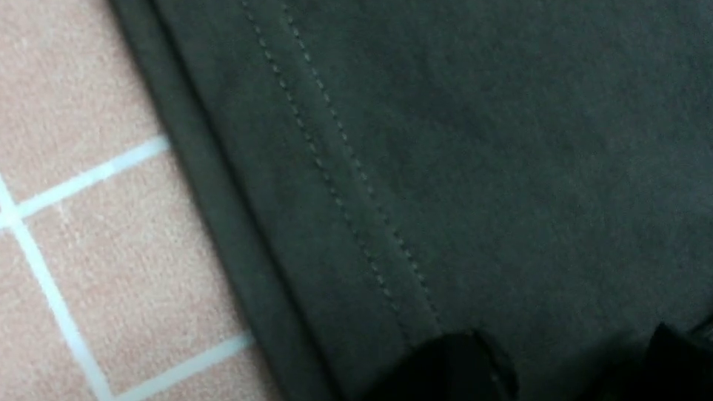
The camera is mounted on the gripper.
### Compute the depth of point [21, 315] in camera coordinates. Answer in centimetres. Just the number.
11.8

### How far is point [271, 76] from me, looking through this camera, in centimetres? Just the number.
12.0

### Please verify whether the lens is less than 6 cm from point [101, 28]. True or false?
False

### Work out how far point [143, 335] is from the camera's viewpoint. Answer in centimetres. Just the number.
12.0

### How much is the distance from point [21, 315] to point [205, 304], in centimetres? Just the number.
3.3

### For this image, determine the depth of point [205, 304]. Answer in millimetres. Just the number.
121

